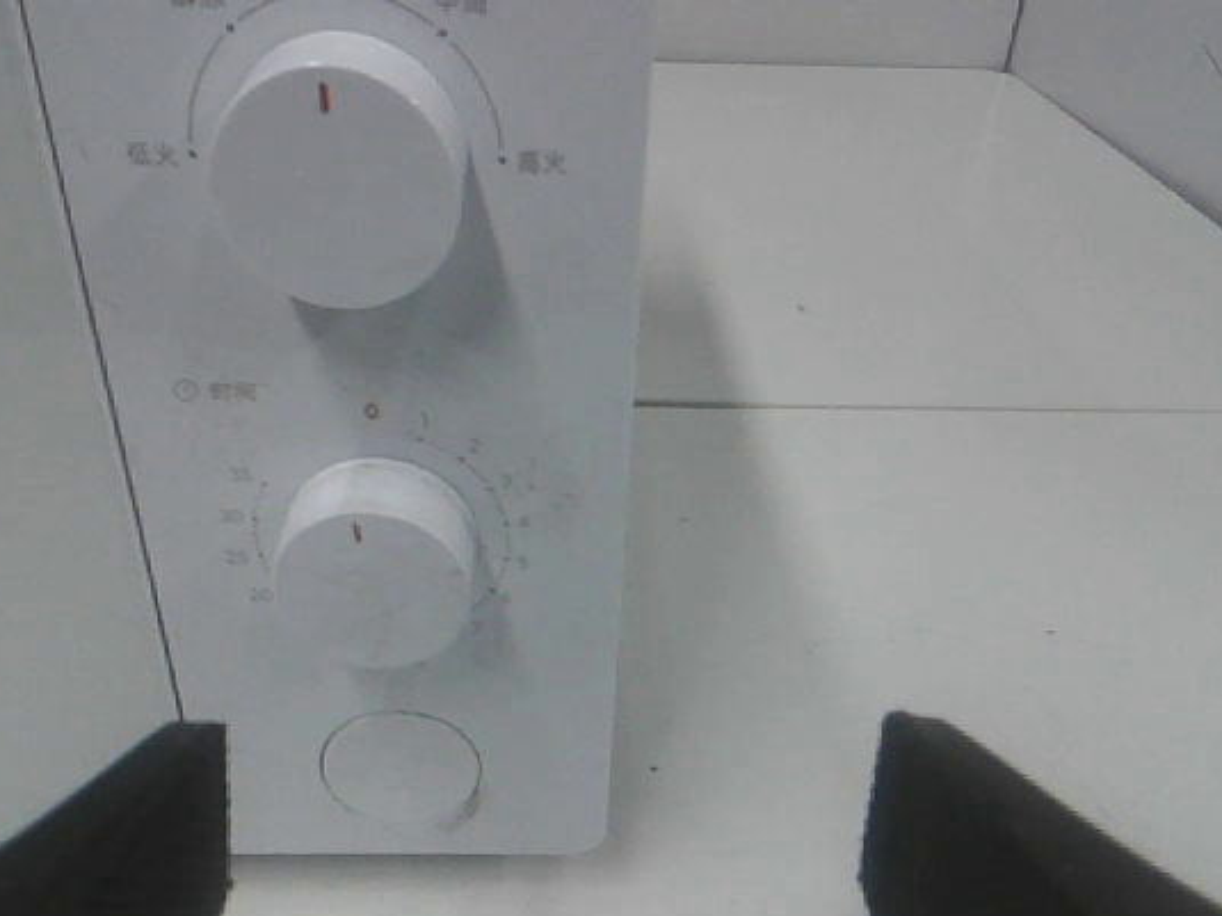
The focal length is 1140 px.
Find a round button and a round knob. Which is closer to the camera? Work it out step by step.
Round button: pixel (398, 766), depth ≈ 25.5 cm
Round knob: pixel (336, 154), depth ≈ 16.4 cm
Comparison: 16.4 < 25.5
Answer: round knob
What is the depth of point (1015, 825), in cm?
9.3
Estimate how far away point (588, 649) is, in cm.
23.7
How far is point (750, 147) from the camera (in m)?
0.796
